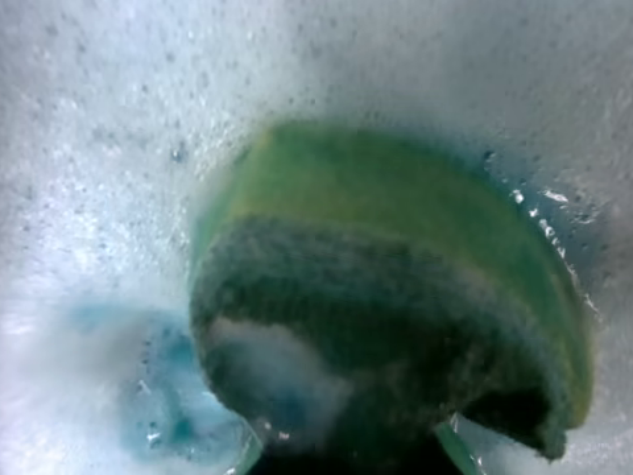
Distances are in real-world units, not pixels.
The straight-line distance between the spot at 203,228 and the spot at 52,273 is 3.0 cm.
Seen from the camera, the spot at 203,228 lies at a depth of 7.4 cm.
The 3D distance between the spot at 314,312 and the spot at 439,182 comes to 2.9 cm.
The spot at 314,164 sits 6.8 cm from the camera.
